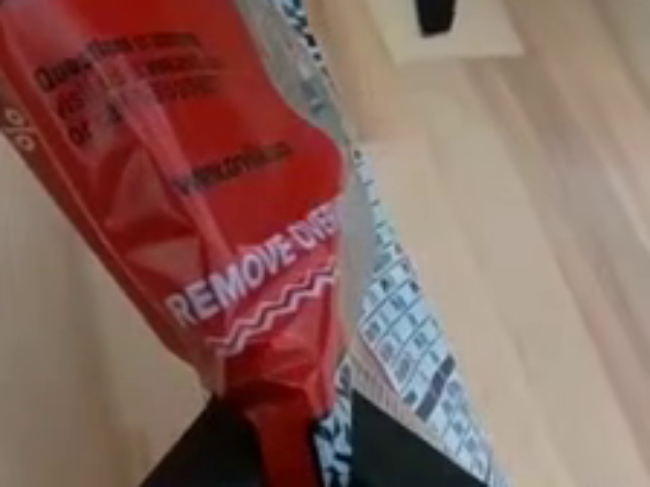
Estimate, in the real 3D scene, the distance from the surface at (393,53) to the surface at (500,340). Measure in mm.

Approximately 88 mm.

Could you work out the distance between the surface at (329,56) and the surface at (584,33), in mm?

Approximately 81 mm.

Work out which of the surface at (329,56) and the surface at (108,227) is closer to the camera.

The surface at (108,227).

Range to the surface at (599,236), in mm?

Approximately 245 mm.

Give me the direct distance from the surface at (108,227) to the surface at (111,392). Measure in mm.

Approximately 112 mm.

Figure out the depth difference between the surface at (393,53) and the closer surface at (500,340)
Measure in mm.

Approximately 42 mm.

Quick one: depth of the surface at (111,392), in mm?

Approximately 189 mm.

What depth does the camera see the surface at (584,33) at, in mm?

Approximately 287 mm.

